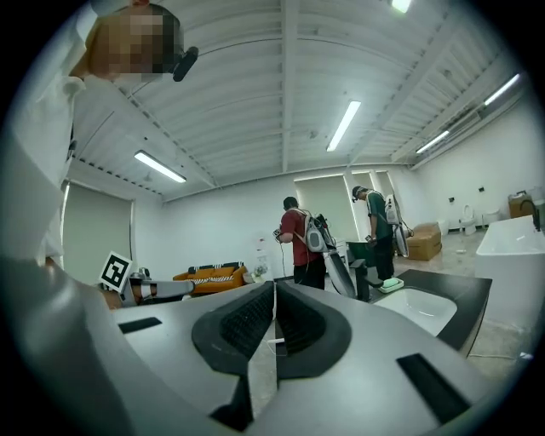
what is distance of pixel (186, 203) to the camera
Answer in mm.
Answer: 3408 mm from the camera.
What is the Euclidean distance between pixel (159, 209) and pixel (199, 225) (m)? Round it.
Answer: About 1.55 m, straight-line.
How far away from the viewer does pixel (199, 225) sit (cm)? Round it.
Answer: It's 330 cm away.
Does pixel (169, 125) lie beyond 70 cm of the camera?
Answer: Yes.
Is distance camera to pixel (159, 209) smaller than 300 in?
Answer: Yes.
